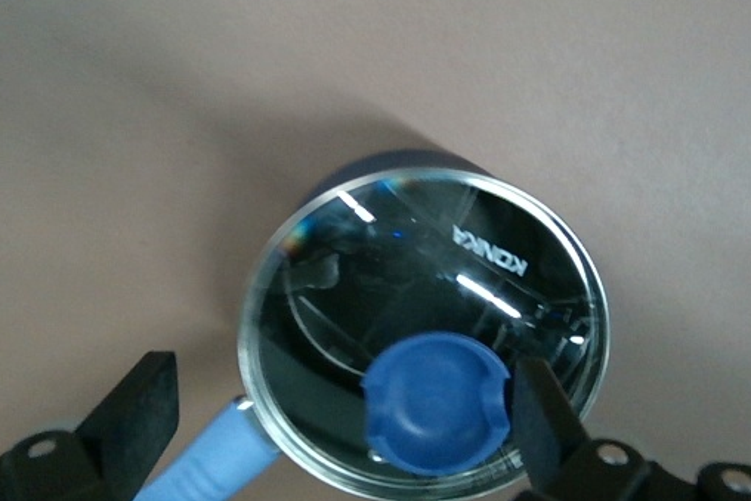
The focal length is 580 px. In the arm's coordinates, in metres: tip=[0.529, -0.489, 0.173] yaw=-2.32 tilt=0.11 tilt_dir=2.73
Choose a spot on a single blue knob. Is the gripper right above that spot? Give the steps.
Single blue knob: pixel (438, 401)
Going straight down, the gripper lands at: (352, 258)
Gap right in the picture ≈ 0.033 m
Gap up in the picture ≈ -0.037 m
Picture right, in the arm's axes = (cos(yaw), sin(yaw)) = (cos(-2.32), sin(-2.32)) = (-0.681, -0.732)
Picture up, in the arm's axes = (-sin(yaw), cos(yaw)) = (0.732, -0.681)
Move = gap right × picture right + gap up × picture up = 0.033 × (-0.681, -0.732) + (-0.037) × (0.732, -0.681) = (-0.050, 0.001) m
Goal = tip + move = (0.529, -0.489) + (-0.050, 0.001) = (0.479, -0.488) m
Distance to move = √((-0.050)² + 0.001²) = 0.050 m
Lined up (within 0.02 m)? 0.050 ≥ 0.02, so no
